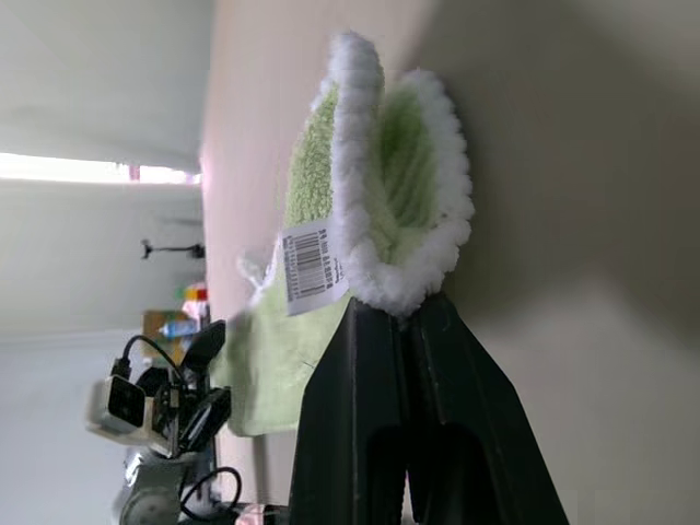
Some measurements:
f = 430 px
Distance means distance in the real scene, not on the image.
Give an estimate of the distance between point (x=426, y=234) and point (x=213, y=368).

38.9 centimeters

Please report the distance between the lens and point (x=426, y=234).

9.3 centimeters

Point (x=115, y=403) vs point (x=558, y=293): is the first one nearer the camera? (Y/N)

N

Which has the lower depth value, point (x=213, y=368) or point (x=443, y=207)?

point (x=443, y=207)

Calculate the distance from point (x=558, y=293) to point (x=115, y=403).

36.6 centimeters

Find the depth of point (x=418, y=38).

14.8 centimeters

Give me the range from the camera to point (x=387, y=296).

7.5 centimeters

